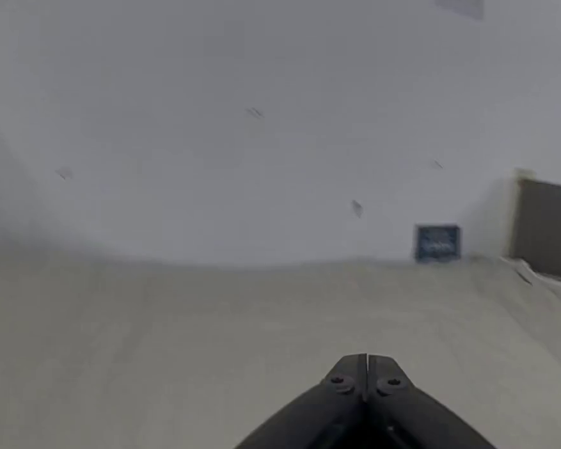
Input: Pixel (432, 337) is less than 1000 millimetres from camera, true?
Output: Yes.
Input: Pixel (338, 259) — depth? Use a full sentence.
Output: Pixel (338, 259) has a depth from the camera of 1201 millimetres.
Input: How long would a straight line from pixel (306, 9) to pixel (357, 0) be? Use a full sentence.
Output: Measured in 3D, the distance from pixel (306, 9) to pixel (357, 0) is 175 millimetres.
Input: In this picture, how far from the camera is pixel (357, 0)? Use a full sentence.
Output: From the viewpoint of this photo, pixel (357, 0) is 1002 millimetres away.
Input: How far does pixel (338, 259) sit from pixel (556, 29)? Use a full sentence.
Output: The distance of pixel (556, 29) from pixel (338, 259) is about 1305 millimetres.
